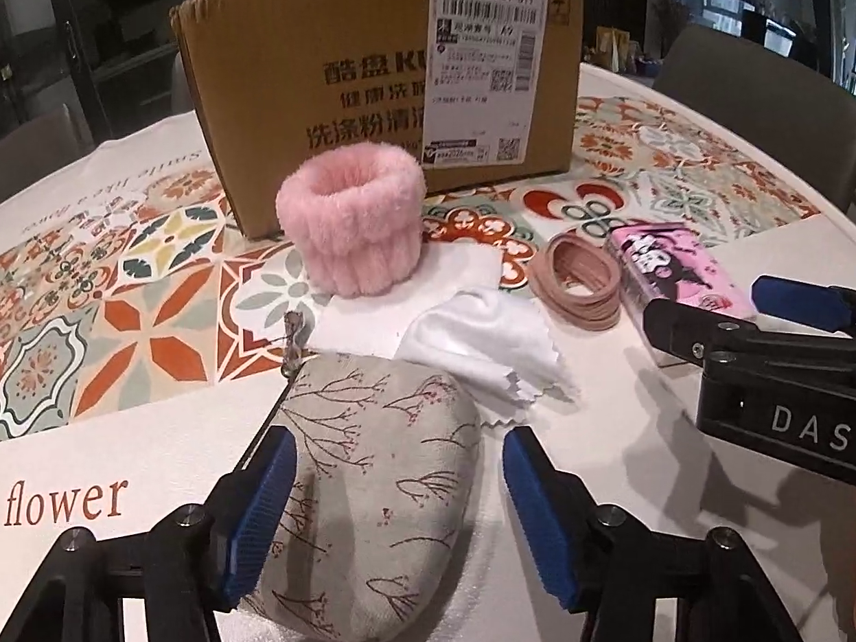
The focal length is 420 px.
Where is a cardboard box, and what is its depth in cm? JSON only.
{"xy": [302, 65], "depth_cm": 17.6}
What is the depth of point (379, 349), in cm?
17.4
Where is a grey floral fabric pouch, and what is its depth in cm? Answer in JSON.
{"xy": [386, 434], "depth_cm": 12.2}
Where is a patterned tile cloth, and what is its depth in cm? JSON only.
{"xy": [142, 301], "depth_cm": 21.9}
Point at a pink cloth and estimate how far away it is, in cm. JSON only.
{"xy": [352, 204], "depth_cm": 16.4}
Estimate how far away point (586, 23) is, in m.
1.876
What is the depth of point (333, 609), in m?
0.086
